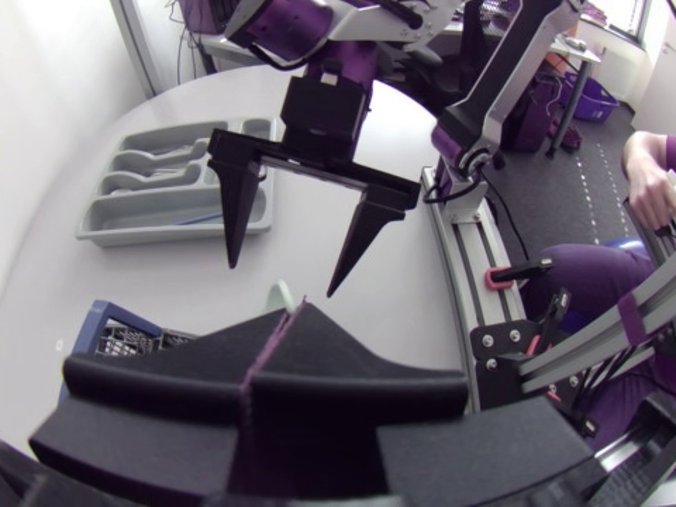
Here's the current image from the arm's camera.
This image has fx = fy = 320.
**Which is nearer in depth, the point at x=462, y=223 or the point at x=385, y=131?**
The point at x=462, y=223.

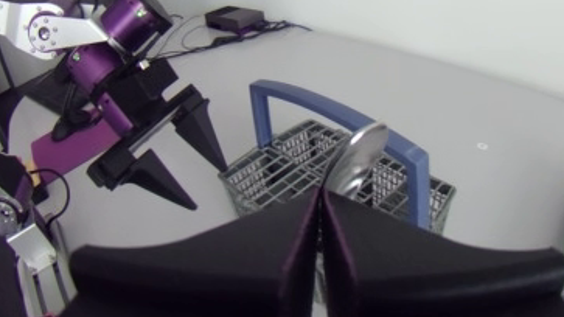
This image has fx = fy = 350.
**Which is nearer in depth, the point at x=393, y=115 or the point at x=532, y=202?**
The point at x=532, y=202.

